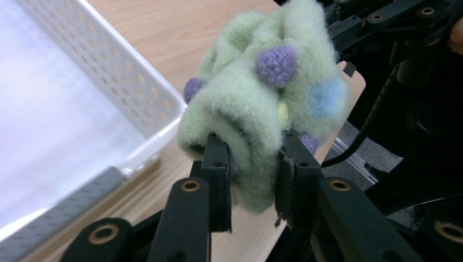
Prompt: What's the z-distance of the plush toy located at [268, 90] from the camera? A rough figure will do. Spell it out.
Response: Four inches.

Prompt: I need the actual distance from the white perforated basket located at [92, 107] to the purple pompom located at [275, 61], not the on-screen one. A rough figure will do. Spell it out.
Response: Eight inches.

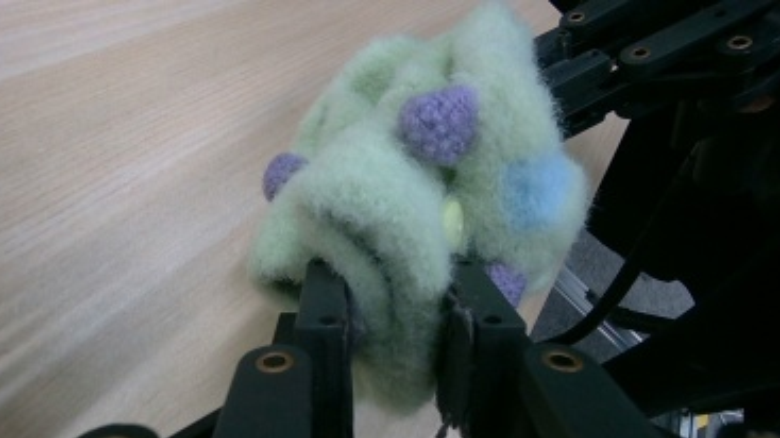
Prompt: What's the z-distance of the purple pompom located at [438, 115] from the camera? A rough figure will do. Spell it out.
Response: Three inches.

